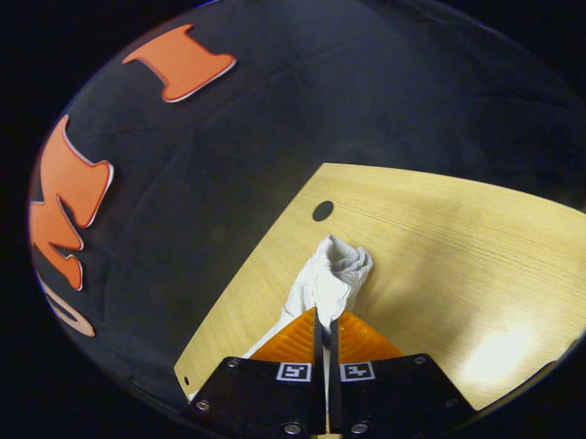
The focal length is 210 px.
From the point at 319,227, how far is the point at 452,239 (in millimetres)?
253

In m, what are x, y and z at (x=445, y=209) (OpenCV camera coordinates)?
(0.216, -0.018, 0.223)

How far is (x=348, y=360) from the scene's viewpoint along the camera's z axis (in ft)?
0.229

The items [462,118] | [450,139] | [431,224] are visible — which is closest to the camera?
[431,224]

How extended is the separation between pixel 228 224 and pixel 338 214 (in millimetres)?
246

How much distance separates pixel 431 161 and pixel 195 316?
0.916m

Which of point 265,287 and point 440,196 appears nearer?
point 440,196

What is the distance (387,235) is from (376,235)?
0.021 m

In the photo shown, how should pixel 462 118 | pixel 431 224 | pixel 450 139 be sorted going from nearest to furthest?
1. pixel 431 224
2. pixel 462 118
3. pixel 450 139

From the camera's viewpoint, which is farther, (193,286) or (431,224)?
(193,286)

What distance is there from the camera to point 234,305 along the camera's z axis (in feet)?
1.438

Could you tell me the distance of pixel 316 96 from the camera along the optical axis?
395mm

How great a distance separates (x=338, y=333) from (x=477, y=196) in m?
0.277

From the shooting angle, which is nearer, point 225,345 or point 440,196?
point 440,196

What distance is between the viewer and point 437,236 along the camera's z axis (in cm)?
21.2

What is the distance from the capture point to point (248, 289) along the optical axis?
437 mm

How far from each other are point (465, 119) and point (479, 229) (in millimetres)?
458

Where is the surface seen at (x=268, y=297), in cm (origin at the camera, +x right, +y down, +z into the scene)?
(-5.5, 17.8, 37.3)

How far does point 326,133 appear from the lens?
19.01 inches

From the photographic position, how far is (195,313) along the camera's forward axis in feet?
1.580

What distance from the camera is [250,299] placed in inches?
16.12

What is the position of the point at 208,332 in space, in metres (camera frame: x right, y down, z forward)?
(-0.256, 0.359, 0.448)

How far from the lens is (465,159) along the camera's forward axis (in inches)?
17.50
